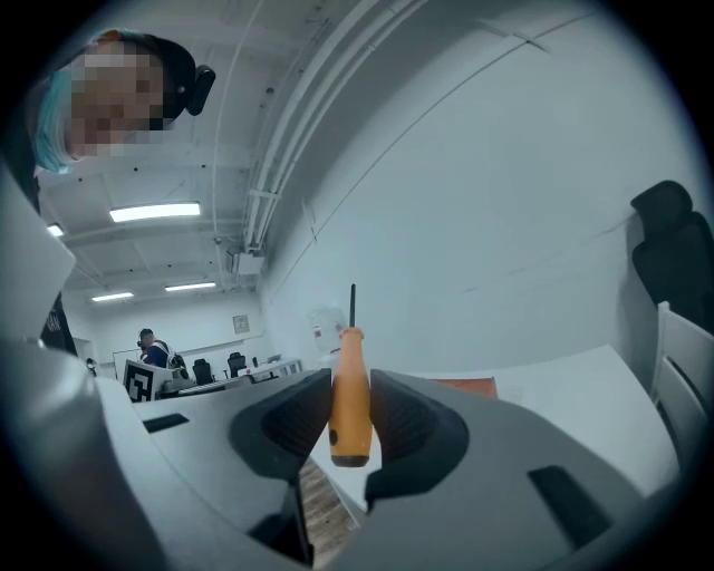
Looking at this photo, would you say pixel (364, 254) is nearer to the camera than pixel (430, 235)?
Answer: no
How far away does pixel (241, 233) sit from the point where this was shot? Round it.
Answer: approximately 283 cm
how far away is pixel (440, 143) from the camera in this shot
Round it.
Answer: approximately 76 cm
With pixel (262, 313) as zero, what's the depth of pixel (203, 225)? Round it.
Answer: approximately -228 cm
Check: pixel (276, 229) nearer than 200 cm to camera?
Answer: no
